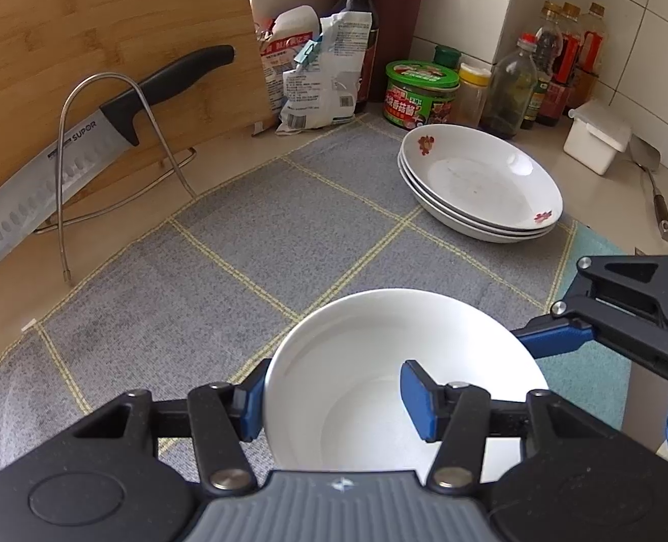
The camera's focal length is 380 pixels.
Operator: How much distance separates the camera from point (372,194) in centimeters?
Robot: Maybe 37.3 cm.
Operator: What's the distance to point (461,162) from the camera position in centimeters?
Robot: 40.5 cm.
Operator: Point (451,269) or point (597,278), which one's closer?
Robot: Point (597,278), it seems.
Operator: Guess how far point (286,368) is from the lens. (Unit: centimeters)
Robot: Its depth is about 13.5 cm.
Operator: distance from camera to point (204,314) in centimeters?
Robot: 25.9 cm or so.
